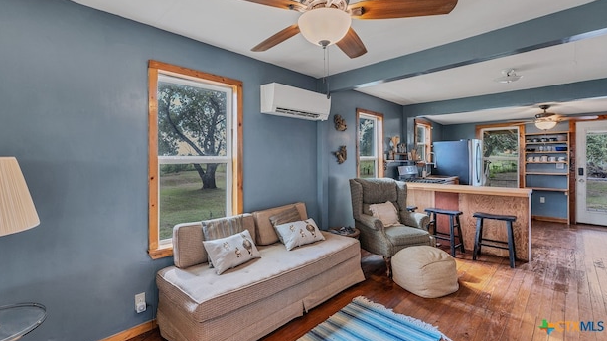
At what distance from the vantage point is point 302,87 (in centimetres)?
370

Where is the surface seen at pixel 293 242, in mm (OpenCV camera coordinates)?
(-102, 723, 2860)

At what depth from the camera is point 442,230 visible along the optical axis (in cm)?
455

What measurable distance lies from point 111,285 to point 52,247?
509 millimetres

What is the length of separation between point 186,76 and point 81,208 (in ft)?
4.55

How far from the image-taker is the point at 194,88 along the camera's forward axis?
2.76 metres

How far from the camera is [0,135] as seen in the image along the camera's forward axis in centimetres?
174

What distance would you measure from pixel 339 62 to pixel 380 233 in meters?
2.07

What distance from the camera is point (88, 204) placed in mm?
2060

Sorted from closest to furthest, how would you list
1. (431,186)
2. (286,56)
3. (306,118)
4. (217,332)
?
1. (217,332)
2. (286,56)
3. (306,118)
4. (431,186)

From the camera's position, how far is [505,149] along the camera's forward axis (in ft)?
23.4

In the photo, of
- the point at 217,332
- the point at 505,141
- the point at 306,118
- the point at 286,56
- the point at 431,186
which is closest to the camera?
the point at 217,332

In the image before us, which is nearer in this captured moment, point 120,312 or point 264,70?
point 120,312

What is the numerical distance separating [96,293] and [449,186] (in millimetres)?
4454

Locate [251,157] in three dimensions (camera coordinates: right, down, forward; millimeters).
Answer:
(-580, -147, 3140)

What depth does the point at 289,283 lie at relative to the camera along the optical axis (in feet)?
7.69

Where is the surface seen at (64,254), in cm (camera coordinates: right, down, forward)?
(-168, 58, 195)

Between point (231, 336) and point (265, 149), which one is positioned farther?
point (265, 149)

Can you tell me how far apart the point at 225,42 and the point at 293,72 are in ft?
3.61

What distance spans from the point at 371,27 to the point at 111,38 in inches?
82.4

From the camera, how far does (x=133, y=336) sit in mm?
2263

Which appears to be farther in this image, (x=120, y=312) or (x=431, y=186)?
(x=431, y=186)

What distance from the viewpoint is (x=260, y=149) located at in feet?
10.6
